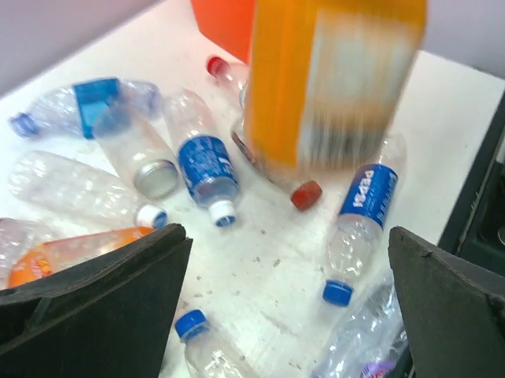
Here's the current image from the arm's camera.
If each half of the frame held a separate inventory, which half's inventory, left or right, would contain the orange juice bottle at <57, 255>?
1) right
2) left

2) left

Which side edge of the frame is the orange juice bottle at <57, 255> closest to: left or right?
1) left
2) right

1) left

